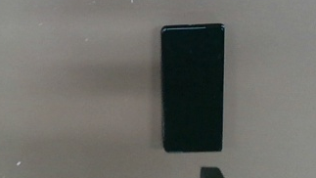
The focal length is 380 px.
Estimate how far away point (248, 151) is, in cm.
47.2
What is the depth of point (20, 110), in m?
0.46
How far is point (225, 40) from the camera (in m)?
0.44
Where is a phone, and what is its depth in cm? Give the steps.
Position in the image: (193, 87)
Edge pixels: (193, 24), (193, 151)
Size in the image = 151 − 24 = 127 px
Physical size ≈ 15.8 cm
Distance = focal length × physical size / size in the image = 380 × 15.8 / 127 = 47.3 cm
